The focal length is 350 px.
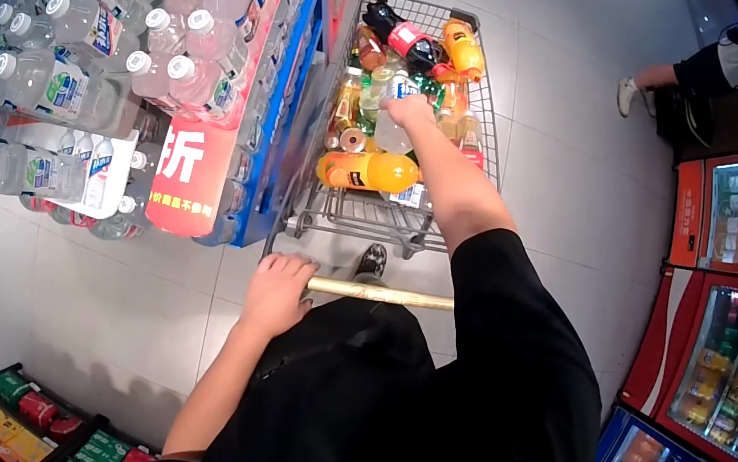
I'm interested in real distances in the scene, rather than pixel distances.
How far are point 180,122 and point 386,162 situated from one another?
42.7cm

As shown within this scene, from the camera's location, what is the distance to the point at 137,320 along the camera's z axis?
53.79 inches

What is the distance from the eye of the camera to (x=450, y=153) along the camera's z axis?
0.498 metres

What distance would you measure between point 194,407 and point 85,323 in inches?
63.01

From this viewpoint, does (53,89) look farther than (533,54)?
No

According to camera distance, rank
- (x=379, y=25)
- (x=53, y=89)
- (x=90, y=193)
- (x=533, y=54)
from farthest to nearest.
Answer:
(x=533, y=54), (x=379, y=25), (x=90, y=193), (x=53, y=89)

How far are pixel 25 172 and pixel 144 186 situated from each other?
0.238m

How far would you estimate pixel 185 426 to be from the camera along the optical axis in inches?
15.03

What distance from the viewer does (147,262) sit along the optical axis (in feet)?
4.373

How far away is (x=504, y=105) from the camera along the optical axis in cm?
160.9

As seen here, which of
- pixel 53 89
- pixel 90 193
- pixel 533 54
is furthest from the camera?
pixel 533 54

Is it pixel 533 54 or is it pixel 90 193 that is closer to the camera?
pixel 90 193

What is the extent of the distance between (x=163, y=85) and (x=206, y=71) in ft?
0.233

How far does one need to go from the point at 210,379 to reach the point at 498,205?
0.460 m

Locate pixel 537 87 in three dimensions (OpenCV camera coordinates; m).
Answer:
(0.937, -0.739, 1.615)

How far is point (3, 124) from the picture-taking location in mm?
420

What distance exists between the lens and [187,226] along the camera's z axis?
1.715ft

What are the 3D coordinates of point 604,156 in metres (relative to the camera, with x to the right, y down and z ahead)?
(1.455, -0.413, 1.736)

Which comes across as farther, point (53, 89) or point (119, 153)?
point (119, 153)

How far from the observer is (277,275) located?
0.555 metres

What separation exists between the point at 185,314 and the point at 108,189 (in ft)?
3.637

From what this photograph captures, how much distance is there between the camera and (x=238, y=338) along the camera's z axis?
0.478 metres

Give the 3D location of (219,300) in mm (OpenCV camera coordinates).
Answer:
(-687, 333, 1500)
